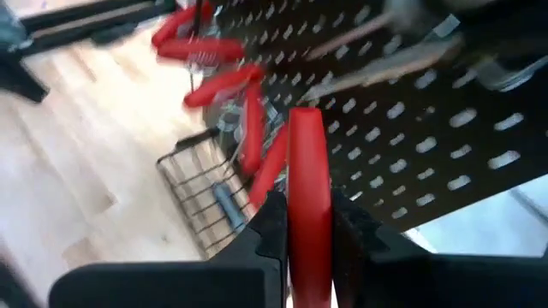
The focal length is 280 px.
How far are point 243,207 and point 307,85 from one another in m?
0.28

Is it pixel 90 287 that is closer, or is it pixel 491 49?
pixel 90 287

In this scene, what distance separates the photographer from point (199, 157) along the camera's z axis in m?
0.48

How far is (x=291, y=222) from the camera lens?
0.283ft

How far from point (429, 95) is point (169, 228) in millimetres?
396

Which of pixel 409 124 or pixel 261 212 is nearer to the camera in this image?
pixel 261 212

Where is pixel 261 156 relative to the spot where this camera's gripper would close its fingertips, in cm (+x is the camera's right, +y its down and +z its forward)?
(-2.4, -1.7, 9.9)

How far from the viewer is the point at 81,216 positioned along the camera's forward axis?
1.313 feet

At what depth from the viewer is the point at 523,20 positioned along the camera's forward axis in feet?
0.35

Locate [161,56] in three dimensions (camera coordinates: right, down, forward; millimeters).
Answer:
(-102, -85, 240)

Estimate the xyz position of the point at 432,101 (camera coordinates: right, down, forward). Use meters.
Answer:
(0.079, -0.028, 0.142)

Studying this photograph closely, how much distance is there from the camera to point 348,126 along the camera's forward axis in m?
0.20

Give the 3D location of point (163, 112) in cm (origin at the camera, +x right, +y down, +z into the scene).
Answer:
(-21.5, -7.9, 51.3)

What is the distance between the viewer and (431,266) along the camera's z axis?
0.125ft

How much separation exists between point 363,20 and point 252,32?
120 millimetres

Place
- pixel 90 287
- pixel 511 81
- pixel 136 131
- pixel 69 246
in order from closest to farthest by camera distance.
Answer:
pixel 90 287 < pixel 511 81 < pixel 69 246 < pixel 136 131

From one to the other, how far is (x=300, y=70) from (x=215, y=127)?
268 millimetres

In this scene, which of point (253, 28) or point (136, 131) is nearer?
point (253, 28)

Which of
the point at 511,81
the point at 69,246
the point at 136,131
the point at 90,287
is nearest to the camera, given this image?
the point at 90,287

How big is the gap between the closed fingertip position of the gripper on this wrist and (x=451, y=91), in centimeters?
9.1

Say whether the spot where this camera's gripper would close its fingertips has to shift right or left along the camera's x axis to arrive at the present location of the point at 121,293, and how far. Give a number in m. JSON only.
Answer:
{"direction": "left", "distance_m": 0.031}

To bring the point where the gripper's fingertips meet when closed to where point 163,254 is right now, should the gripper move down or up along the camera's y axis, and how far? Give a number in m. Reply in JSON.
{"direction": "down", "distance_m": 0.126}

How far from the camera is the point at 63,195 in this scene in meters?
0.41

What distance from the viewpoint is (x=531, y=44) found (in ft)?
0.35

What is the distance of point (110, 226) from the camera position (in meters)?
0.40

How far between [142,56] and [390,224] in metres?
0.57
